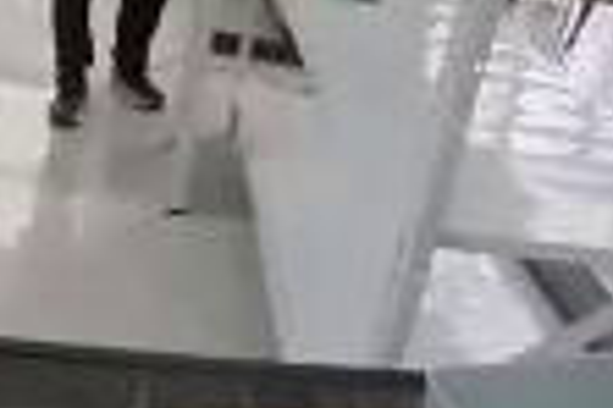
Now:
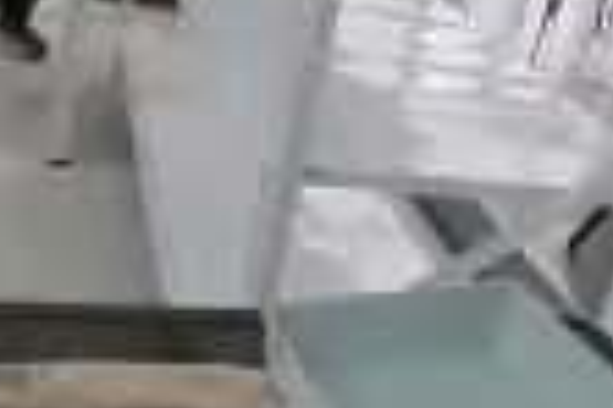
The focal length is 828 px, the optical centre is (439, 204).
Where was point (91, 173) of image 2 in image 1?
[207, 224]
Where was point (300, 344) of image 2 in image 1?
[462, 407]
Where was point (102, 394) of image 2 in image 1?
out of view
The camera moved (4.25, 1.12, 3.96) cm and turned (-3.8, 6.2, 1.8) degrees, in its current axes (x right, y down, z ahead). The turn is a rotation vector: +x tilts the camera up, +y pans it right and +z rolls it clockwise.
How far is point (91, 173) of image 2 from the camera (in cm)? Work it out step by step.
Same point in image 1: (207, 224)
Lens distortion: too large to triangulate
Depth ≈ 198.1 cm
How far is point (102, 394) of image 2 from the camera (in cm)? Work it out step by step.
Same point in image 1: out of view, so can't triangulate
Depth ≈ 35.2 cm
